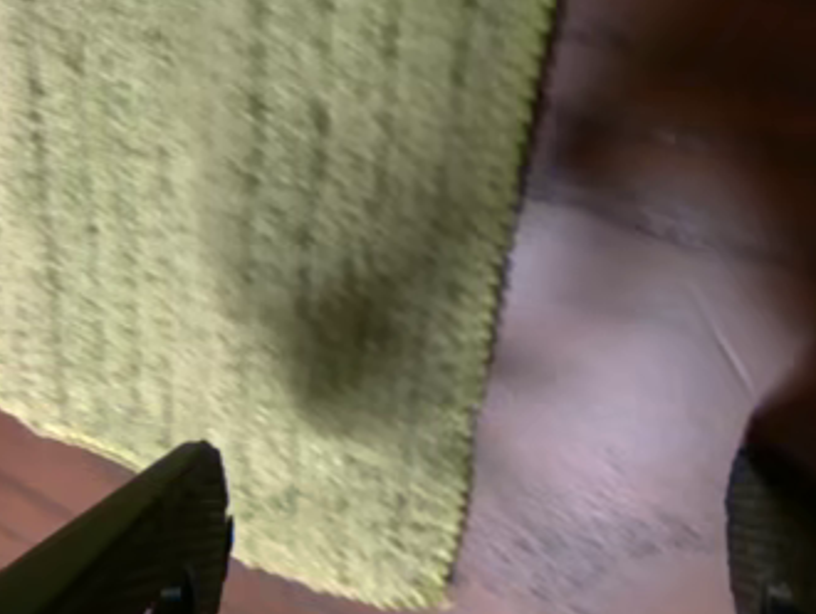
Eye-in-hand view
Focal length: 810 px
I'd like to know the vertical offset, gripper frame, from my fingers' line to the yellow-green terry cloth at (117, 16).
Up 0.050 m.
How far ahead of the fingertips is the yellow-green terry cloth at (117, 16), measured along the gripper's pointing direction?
0.036 m.
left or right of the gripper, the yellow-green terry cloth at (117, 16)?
Left.
